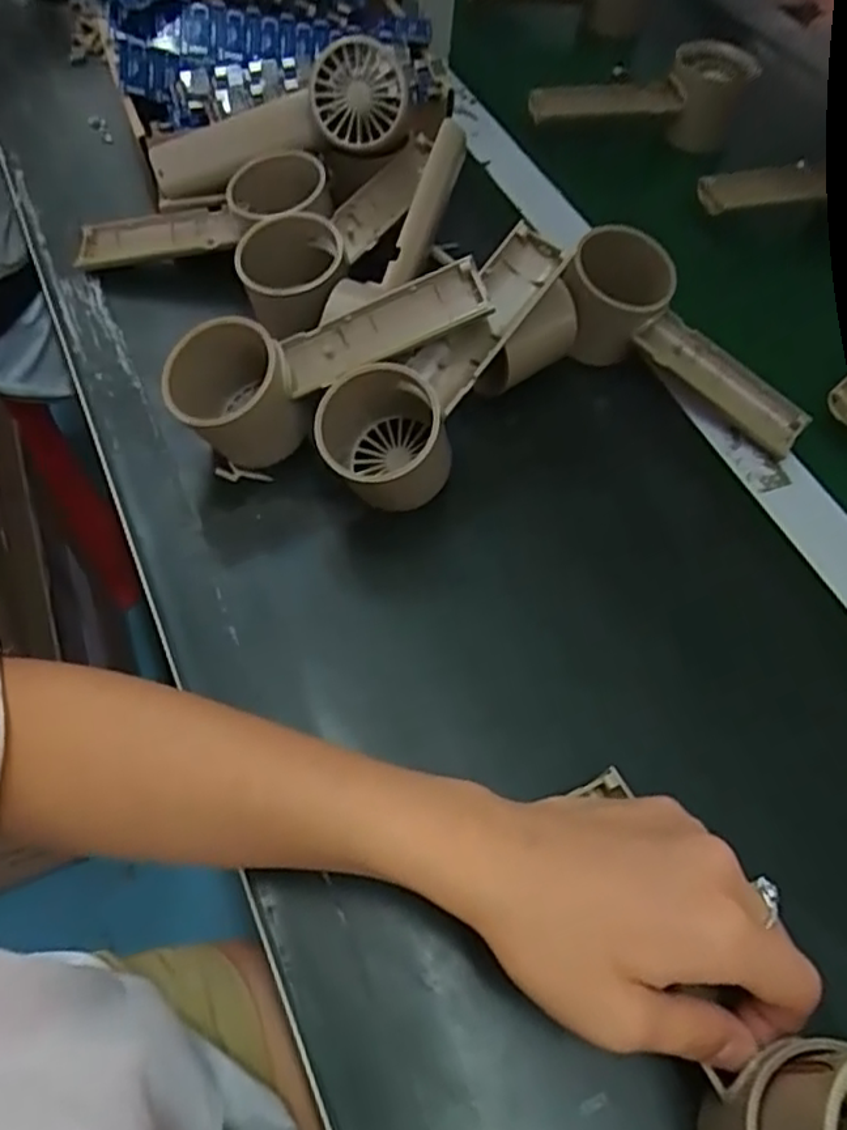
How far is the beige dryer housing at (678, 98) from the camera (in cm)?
57.9
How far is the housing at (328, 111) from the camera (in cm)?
45.6
